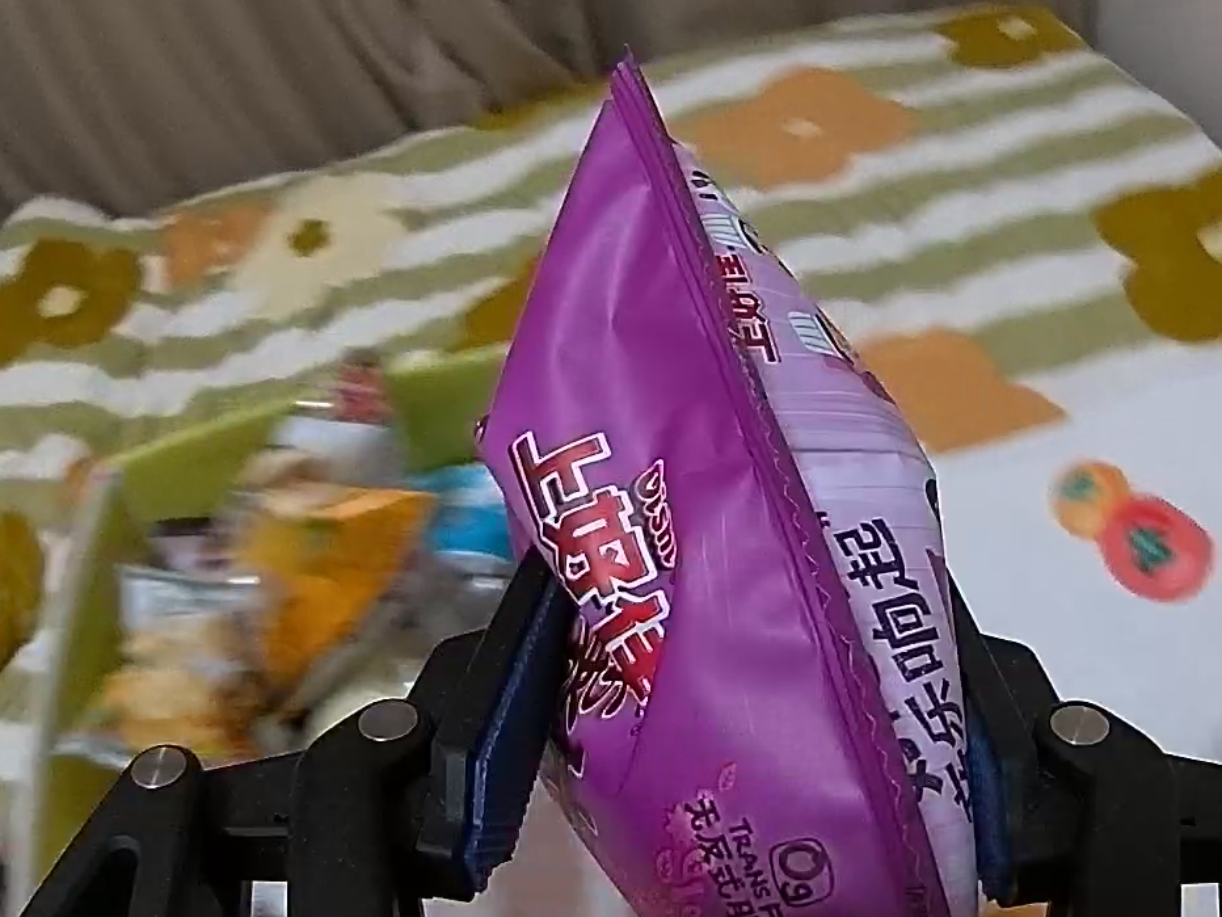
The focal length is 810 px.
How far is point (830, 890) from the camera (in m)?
0.072
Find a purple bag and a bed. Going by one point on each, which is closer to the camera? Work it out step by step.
Purple bag: at (724, 560), depth: about 8.5 cm
Bed: at (999, 180), depth: about 88.0 cm
Comparison: 8.5 < 88.0
Closer: purple bag
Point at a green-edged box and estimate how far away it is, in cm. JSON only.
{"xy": [81, 600], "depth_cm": 27.8}
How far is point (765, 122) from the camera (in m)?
1.033
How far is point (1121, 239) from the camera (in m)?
0.771
